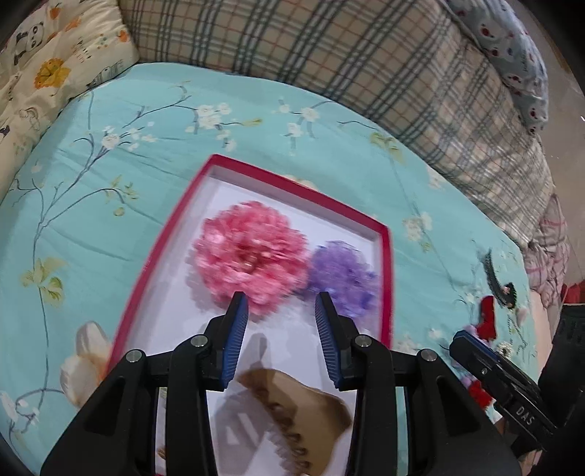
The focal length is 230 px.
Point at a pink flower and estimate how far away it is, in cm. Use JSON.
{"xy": [251, 256], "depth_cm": 16.2}
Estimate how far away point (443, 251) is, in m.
0.305
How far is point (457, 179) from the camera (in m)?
0.387
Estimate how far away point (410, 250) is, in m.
0.285
